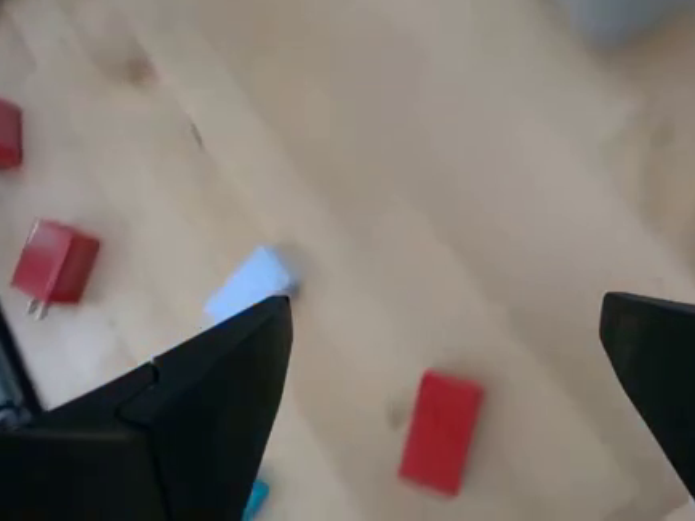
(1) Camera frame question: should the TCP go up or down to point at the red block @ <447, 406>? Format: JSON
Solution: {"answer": "down"}
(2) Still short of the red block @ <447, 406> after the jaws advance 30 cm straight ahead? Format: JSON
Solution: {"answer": false}
